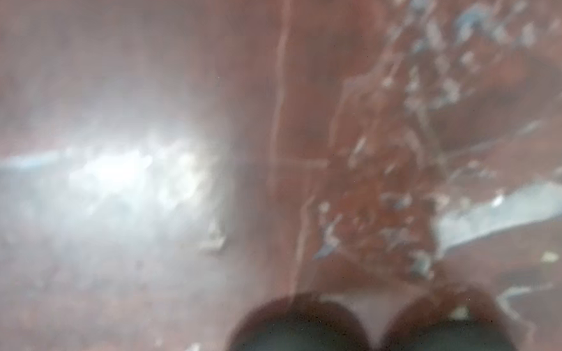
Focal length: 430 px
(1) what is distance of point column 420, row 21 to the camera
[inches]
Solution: 2.3
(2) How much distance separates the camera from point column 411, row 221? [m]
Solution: 0.079
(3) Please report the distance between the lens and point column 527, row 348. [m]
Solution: 0.094
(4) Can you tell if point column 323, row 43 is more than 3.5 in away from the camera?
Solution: no
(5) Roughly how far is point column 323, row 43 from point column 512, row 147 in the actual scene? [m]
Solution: 0.037
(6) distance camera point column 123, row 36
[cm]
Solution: 6.7
